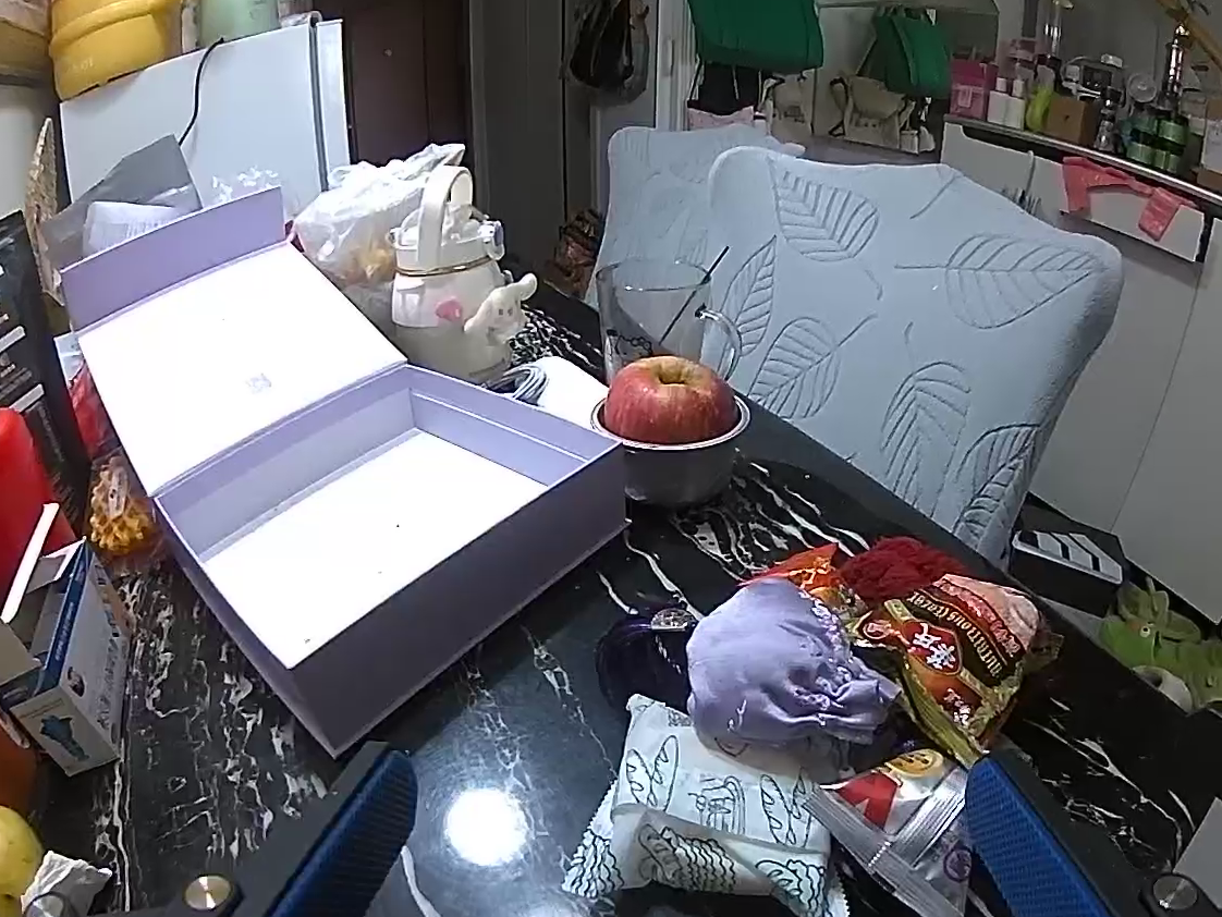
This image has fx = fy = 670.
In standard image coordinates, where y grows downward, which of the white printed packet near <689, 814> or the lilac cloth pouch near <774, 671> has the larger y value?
the white printed packet

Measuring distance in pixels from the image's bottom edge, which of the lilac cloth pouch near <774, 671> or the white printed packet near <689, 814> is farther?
the lilac cloth pouch

